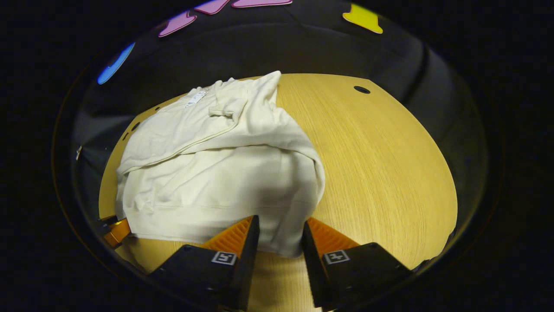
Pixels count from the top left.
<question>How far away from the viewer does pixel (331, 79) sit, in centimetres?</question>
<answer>37.4 centimetres</answer>
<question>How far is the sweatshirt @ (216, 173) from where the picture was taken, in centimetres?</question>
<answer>17.3 centimetres</answer>
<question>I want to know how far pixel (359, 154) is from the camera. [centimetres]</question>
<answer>19.4 centimetres</answer>
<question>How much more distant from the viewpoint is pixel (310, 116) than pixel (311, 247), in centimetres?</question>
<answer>16.7 centimetres</answer>
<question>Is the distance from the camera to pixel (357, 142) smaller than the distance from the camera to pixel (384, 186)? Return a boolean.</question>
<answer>False</answer>
